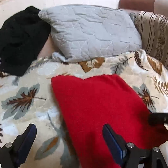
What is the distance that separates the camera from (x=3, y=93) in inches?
10.72

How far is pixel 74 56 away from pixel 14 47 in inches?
11.74

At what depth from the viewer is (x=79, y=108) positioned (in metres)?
0.18

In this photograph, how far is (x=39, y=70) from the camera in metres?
0.39

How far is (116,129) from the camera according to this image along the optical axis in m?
0.15

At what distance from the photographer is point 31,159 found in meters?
0.13

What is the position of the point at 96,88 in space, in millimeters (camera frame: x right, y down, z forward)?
(28, 9, 227)

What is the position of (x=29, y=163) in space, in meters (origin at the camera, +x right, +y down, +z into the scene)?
(-0.101, 0.152, 0.125)

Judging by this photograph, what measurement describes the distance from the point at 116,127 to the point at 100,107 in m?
0.05

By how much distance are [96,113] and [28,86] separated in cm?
25.7

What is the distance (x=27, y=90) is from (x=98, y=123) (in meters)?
0.26

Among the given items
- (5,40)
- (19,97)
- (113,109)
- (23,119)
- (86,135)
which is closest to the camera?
(86,135)

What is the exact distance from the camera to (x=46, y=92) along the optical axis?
28.8 cm

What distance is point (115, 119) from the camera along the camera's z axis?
0.534 feet

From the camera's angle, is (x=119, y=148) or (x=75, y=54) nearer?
(x=119, y=148)

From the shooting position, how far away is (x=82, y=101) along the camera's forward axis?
0.644 feet

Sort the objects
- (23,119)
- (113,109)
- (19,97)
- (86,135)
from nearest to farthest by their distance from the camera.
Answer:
(86,135) → (113,109) → (23,119) → (19,97)

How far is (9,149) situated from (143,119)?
0.711 feet

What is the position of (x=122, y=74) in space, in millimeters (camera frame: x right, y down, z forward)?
(152, -39, 374)

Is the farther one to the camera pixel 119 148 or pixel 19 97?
pixel 19 97

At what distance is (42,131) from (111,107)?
0.514 ft

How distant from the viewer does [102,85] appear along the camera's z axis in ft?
0.79

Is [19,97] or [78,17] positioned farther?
[78,17]
